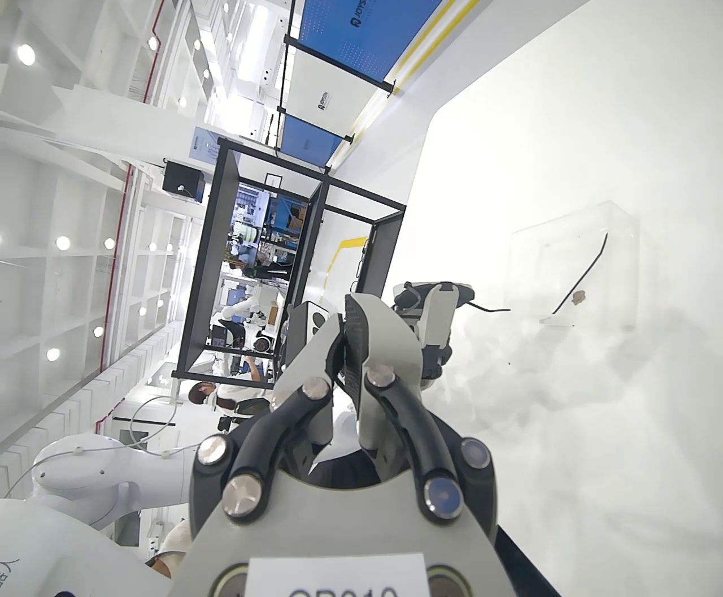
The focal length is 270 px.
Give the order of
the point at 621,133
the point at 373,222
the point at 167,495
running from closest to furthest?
the point at 621,133 → the point at 167,495 → the point at 373,222

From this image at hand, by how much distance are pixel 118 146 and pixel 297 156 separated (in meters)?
2.44

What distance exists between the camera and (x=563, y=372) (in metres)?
0.24

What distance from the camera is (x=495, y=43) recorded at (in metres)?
1.40

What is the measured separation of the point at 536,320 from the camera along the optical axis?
10.99 inches

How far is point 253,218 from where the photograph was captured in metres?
4.09

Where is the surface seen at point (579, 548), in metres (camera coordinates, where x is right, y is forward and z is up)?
(0.184, 0.193, -0.202)

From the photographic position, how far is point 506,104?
1.269ft

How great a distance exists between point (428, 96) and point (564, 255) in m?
2.32

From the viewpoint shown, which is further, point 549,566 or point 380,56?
point 380,56

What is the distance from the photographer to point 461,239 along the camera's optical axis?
0.42 meters

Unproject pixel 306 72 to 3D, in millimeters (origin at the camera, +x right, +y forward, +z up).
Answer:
(-485, 2858, 2447)

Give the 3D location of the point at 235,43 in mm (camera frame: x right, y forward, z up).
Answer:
(-1806, 3980, 3957)

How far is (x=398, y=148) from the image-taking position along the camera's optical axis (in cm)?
228.8

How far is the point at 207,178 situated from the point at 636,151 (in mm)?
4816

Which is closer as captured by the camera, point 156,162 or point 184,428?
point 184,428

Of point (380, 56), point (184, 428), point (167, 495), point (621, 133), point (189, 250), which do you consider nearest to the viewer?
point (621, 133)

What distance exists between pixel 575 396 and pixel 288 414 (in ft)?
0.89

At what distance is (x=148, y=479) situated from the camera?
35.1 centimetres

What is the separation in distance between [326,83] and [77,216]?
330.0 centimetres

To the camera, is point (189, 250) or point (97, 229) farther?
point (189, 250)

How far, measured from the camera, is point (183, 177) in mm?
3478

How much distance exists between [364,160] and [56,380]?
172.91 inches
